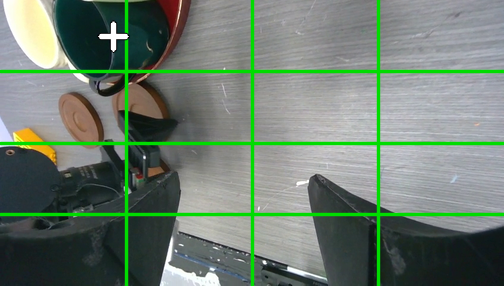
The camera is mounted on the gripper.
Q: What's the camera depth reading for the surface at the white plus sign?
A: 0.239 m or so.
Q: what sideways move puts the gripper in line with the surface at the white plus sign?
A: Estimate: 0.124 m to the left.
